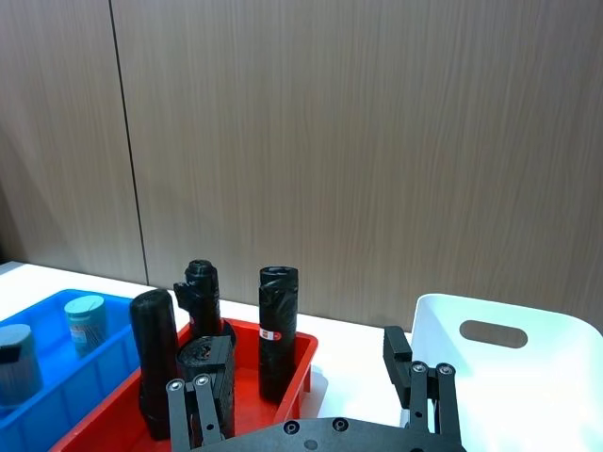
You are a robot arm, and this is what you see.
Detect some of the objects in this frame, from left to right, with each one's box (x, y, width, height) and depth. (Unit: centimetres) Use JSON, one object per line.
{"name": "blue plastic bin", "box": [0, 289, 139, 163], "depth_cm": 40.6}
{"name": "red plastic bin", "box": [52, 320, 266, 132], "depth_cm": 36.9}
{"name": "small cylindrical container", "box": [64, 296, 42, 61], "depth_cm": 49.5}
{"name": "black wrapped cylinder", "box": [129, 289, 48, 151], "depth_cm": 35.7}
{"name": "black wrapped cylinder", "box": [173, 260, 49, 78], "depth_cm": 44.6}
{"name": "black wrapped cylinder", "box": [259, 266, 40, 137], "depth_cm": 42.0}
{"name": "white plastic bin", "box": [412, 294, 191, 158], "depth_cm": 45.7}

